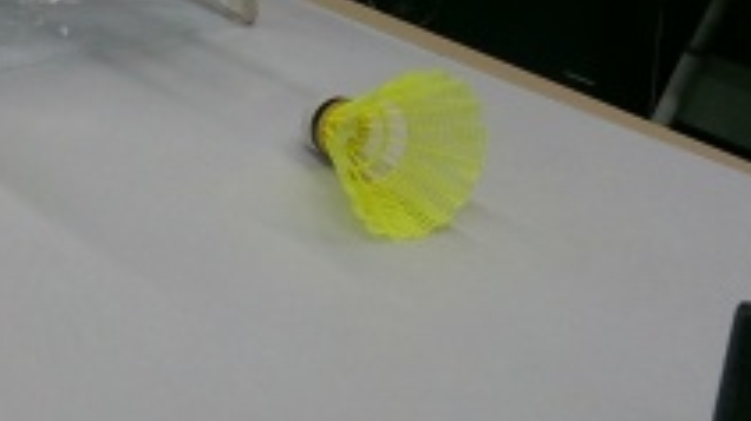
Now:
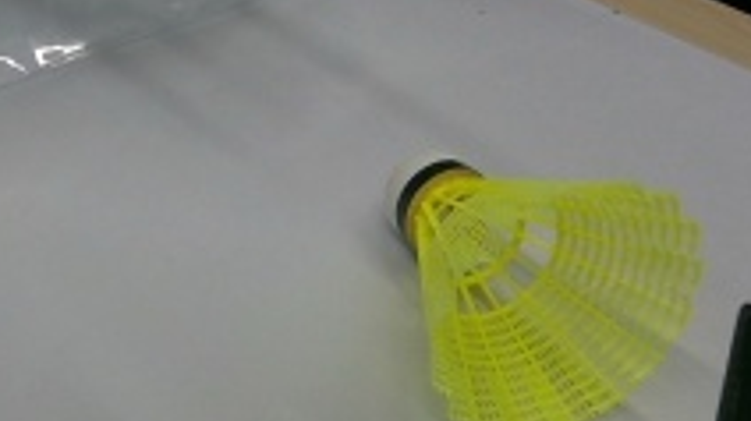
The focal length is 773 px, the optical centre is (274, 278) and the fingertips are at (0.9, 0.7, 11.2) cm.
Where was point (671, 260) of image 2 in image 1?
[470, 131]
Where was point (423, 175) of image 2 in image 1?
[326, 103]
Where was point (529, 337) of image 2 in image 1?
[393, 195]
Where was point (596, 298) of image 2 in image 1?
[432, 168]
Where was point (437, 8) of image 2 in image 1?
[322, 46]
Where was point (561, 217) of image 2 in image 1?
[408, 116]
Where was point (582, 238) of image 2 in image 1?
[421, 131]
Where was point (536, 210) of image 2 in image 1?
[393, 115]
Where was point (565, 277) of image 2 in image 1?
[413, 159]
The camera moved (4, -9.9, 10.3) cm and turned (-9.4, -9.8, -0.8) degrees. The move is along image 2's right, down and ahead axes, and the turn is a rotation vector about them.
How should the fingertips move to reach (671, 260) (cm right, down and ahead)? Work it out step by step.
Same point in image 1: (470, 131)
Lens distortion: small
With the camera's turn undone = (470, 131) rotated by (9.4, 9.8, 0.8) degrees = (636, -16)
Shift in y = -16 - 260 = -276 px
Pixels from centre = -16 - 278 = -294 px
Depth = (focal length · move down - pixels from centre · move ahead) / shift = (773 · (-9.9) - (-294) · 10.3) / (-276) = (-7652.7 - (-3028.2)) / (-276) = -4624.5 / (-276) = 16.8 cm
Right of the camera = (x - centre x) · depth / focal length = (671 - 274) · 16.8 / 773 = 8.6 cm
Down from the camera = (y - centre y) · depth / focal length = (260 - 278) · 16.8 / 773 = -0.4 cm
From the fingertips = (right, down, depth) - fingertips = (8.6, -0.4, 16.8) - (0.9, 0.7, 11.2) = (7.7, -1.1, 5.6) cm
Between the fingers? no
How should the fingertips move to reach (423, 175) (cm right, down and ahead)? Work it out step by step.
Same point in image 1: (326, 103)
Lens distortion: small
With the camera's turn undone = (326, 103) rotated by (9.4, 9.8, 0.8) degrees = (472, -42)
Shift in y = -42 - 175 = -217 px
Pixels from centre = -42 - 278 = -320 px
Depth = (focal length · move down - pixels from centre · move ahead) / shift = (773 · (-9.9) - (-320) · 10.3) / (-217) = (-7652.7 - (-3296)) / (-217) = -4356.7 / (-217) = 20.1 cm
Right of the camera = (x - centre x) · depth / focal length = (423 - 274) · 20.1 / 773 = 3.9 cm
Down from the camera = (y - centre y) · depth / focal length = (175 - 278) · 20.1 / 773 = -2.7 cm
From the fingertips = (right, down, depth) - fingertips = (3.9, -2.7, 20.1) - (0.9, 0.7, 11.2) = (3.0, -3.4, 8.9) cm
Between the fingers? no
